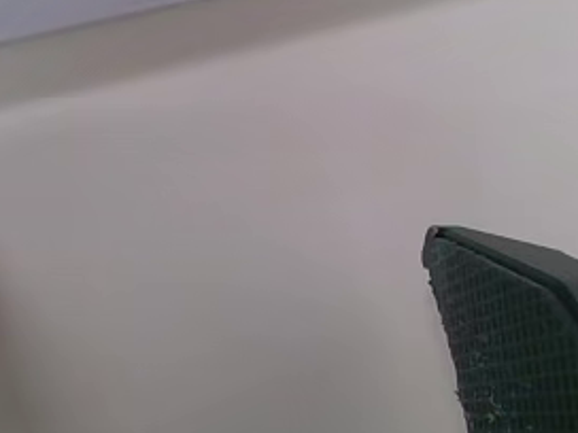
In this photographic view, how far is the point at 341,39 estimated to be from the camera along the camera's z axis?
0.130 m

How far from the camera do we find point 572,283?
0.081m

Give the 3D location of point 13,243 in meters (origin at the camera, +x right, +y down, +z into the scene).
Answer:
(-0.035, 0.003, 0.103)

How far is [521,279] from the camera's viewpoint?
3.33 inches

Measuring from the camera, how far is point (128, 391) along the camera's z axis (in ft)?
0.329

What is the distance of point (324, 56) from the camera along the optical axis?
5.04 inches

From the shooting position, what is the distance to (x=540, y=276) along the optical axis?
0.082 metres

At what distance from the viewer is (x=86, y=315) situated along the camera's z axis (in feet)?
0.337

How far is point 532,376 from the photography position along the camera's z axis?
84mm

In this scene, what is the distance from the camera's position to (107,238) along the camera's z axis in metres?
0.107

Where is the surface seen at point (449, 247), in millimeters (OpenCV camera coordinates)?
(18, 3, 102)
